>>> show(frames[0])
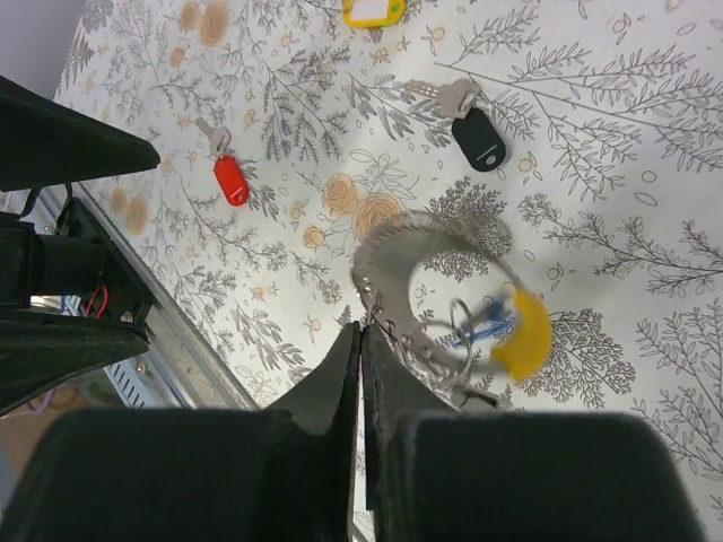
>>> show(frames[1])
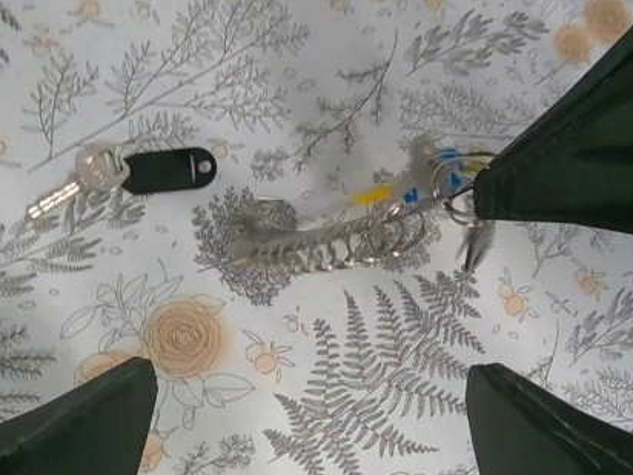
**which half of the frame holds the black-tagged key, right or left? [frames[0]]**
Right

